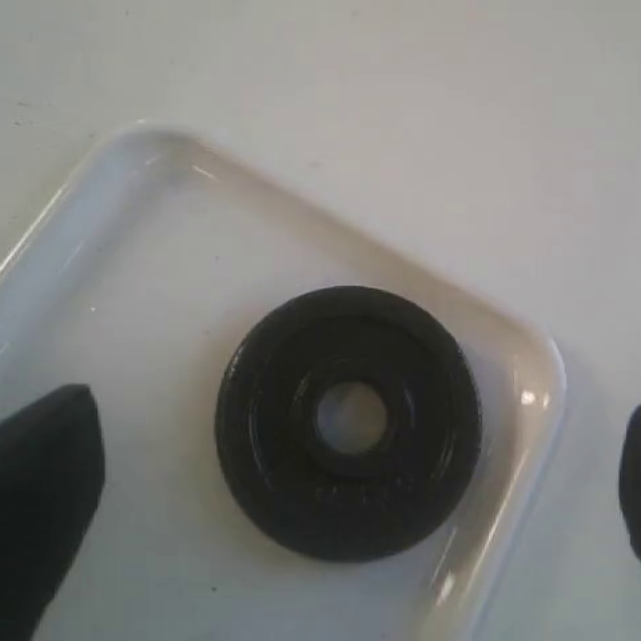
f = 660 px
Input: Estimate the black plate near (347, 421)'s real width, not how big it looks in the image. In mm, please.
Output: Roughly 90 mm.
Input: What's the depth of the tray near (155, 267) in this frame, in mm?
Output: Roughly 249 mm.
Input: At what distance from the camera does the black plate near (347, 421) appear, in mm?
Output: Roughly 233 mm.
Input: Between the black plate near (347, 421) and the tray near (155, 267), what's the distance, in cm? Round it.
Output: Roughly 9 cm.
